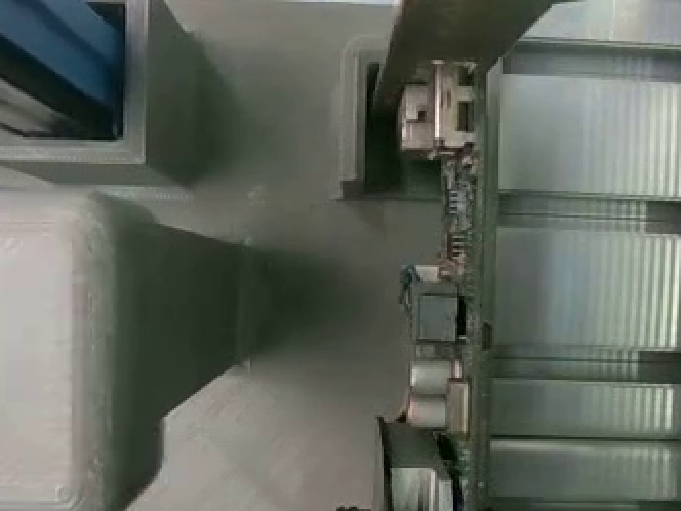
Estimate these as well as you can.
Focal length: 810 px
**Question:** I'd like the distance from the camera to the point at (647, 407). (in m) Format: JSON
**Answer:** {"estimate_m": 0.209}

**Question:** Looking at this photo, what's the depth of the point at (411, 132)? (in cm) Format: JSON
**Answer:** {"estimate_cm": 15.1}

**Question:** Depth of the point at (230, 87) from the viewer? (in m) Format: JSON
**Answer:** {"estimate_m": 0.207}

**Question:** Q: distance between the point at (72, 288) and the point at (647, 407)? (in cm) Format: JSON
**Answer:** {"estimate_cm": 18.1}

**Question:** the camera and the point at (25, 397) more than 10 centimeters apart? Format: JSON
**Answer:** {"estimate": false}

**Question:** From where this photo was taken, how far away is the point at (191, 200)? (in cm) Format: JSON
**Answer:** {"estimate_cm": 20.7}

